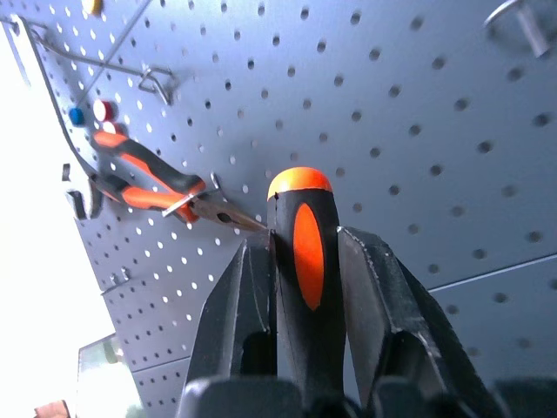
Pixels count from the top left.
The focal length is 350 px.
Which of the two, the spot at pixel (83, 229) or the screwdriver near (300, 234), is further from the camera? the spot at pixel (83, 229)
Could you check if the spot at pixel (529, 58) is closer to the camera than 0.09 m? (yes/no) no
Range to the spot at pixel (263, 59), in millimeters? 227 mm
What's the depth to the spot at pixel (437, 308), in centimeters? 7.0 cm
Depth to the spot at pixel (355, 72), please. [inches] 7.7 in
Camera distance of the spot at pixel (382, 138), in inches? 7.6 in
